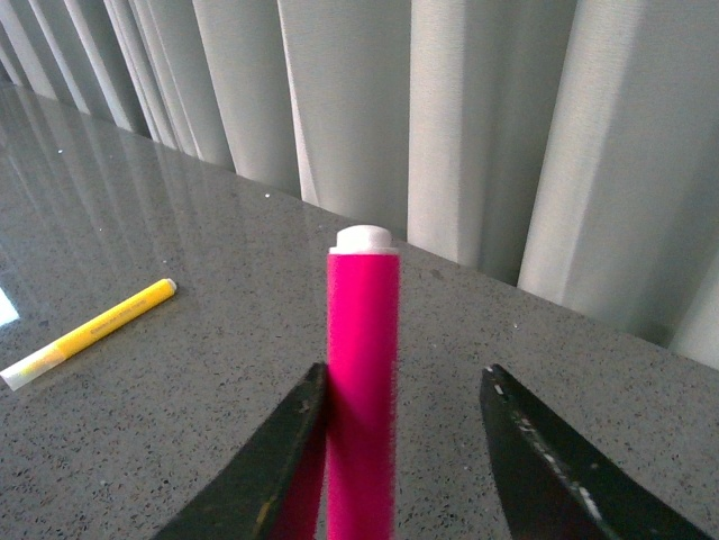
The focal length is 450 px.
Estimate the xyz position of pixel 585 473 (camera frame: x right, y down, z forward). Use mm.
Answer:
(35, 30, 68)

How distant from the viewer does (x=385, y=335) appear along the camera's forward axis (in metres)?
0.09

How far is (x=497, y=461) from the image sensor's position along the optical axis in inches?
3.51

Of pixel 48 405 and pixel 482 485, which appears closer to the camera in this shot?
pixel 482 485

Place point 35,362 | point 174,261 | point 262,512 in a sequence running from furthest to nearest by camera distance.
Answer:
1. point 174,261
2. point 35,362
3. point 262,512

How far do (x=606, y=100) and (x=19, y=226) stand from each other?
0.60 meters

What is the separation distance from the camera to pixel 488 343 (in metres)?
0.33

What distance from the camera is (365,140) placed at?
434mm

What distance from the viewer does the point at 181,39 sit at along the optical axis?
519 millimetres

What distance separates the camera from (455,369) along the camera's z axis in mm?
308

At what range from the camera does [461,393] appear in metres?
0.29

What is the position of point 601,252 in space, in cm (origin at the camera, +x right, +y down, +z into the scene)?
(17.4, -1.7, 32.0)

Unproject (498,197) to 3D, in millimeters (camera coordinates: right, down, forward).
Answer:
(117, -66, 378)

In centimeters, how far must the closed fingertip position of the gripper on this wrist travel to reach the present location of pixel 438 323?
25.4

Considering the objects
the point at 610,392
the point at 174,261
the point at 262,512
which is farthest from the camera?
the point at 174,261

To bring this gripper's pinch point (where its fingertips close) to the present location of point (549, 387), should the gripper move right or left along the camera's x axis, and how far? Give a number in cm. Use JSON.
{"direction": "right", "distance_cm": 11.6}

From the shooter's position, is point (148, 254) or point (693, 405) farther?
point (148, 254)

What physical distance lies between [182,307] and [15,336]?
13.4cm

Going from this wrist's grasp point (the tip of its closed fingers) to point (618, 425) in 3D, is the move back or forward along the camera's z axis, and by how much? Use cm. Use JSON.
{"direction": "forward", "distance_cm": 16.5}

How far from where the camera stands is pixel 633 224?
30.5cm

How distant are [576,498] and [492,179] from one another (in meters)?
0.33

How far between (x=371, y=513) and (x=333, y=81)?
1.246ft

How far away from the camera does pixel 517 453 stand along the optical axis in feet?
0.27

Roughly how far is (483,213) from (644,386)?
0.585ft

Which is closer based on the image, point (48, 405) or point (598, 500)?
point (598, 500)

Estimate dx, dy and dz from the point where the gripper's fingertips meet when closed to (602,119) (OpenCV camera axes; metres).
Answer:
(0.132, -0.113, 0.156)

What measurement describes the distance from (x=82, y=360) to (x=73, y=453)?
0.08m
